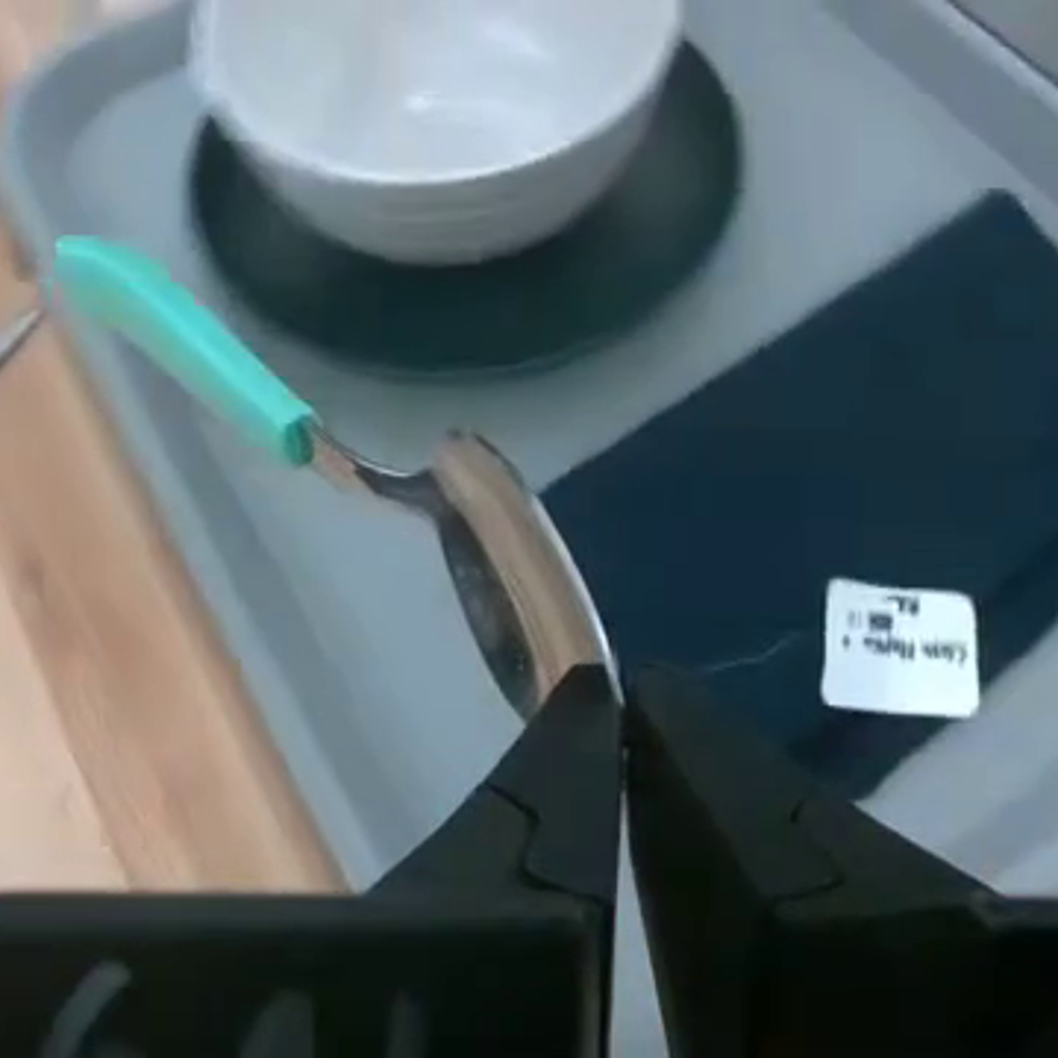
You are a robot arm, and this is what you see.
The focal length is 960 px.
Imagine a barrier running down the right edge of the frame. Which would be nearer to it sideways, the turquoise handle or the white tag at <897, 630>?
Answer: The white tag
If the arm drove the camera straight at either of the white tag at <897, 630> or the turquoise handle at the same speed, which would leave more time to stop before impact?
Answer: The white tag
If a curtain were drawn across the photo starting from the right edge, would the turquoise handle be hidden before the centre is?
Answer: No
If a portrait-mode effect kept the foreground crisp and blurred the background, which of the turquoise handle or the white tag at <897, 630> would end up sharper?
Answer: The turquoise handle
